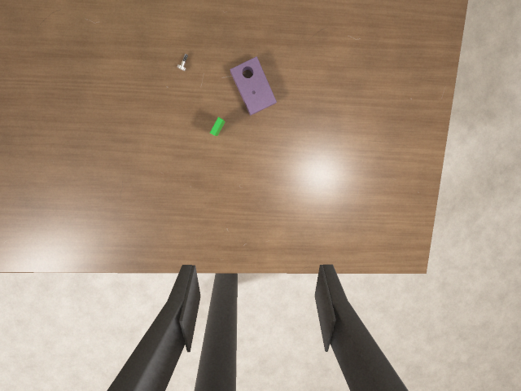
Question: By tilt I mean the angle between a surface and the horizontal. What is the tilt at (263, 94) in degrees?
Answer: Approx. 0 deg.

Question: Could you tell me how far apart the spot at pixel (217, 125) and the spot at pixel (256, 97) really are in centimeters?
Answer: Approx. 7.3 cm.

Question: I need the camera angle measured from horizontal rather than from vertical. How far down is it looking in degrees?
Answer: Approx. 78 deg.

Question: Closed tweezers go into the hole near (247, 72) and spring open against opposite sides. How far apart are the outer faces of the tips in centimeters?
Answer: Approx. 1.5 cm.

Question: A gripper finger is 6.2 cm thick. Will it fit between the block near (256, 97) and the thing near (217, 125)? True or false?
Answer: False.

